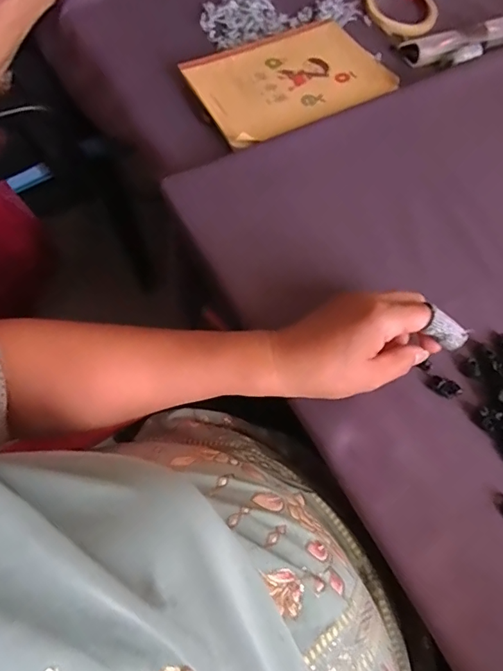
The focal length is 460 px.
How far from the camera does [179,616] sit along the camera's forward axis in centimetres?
16.2

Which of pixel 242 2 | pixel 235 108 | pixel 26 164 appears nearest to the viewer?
pixel 235 108

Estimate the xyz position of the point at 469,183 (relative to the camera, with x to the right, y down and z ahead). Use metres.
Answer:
(0.223, -0.156, 0.466)

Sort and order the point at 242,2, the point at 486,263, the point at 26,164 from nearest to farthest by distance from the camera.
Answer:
the point at 486,263 < the point at 242,2 < the point at 26,164

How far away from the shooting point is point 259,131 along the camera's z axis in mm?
499

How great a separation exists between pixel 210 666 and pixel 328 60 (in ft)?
1.954

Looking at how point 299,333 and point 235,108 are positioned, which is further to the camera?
point 235,108

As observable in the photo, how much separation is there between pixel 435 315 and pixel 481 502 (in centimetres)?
14.1

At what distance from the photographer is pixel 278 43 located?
0.551 meters

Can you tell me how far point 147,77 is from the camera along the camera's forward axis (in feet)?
1.712

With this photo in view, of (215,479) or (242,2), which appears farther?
(242,2)

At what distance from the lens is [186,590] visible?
0.171 meters

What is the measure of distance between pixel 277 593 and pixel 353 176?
0.376 m

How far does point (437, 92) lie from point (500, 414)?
0.363 meters

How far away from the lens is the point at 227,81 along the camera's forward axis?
0.520 metres

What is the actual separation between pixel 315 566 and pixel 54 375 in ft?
0.658

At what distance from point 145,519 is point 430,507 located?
0.767 feet

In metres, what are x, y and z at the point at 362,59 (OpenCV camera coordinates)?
(0.134, -0.332, 0.548)

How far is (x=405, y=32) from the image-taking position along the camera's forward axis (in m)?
0.593

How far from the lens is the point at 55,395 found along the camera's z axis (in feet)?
0.971

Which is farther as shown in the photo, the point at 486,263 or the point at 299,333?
the point at 486,263

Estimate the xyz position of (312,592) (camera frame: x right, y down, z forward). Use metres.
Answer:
(0.033, 0.139, 0.247)

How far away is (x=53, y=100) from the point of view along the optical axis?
0.767 metres
